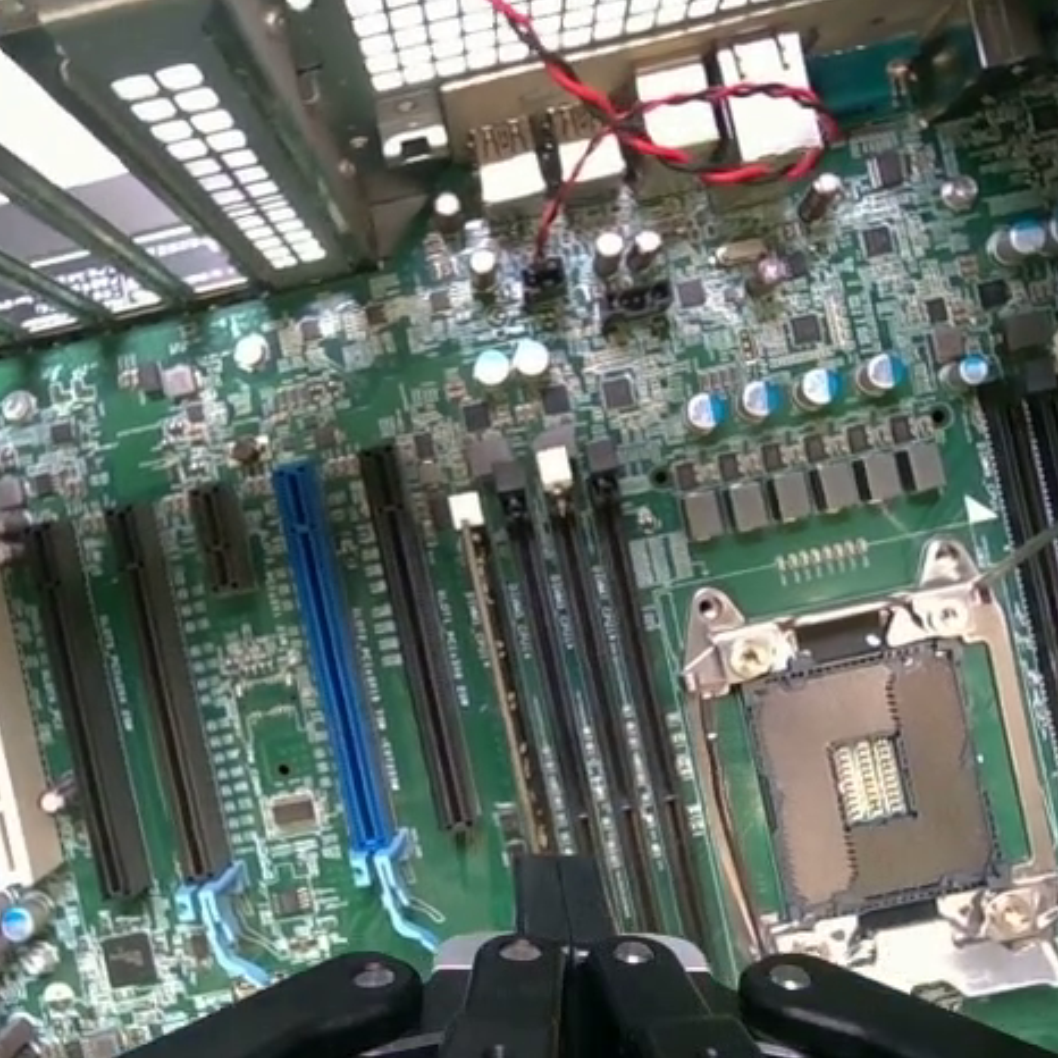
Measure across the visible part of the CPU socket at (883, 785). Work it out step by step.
Physical size ≈ 7.8 cm
Endpoints: (714, 821), (1039, 754)
Apparent size = √((1039 − 714)² + (821 − 754)²) = 332 px
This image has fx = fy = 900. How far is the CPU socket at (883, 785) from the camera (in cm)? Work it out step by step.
Depth = focal length × physical size ÷ apparent size = 900 × 7.8 ÷ 332 = 21.1 cm
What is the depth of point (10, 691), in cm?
20.8
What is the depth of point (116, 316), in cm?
21.1
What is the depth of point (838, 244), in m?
0.209
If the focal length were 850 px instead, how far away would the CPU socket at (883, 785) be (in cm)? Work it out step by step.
Depth = focal length × physical size ÷ apparent size = 850 × 7.8 ÷ 332 = 20.0 cm
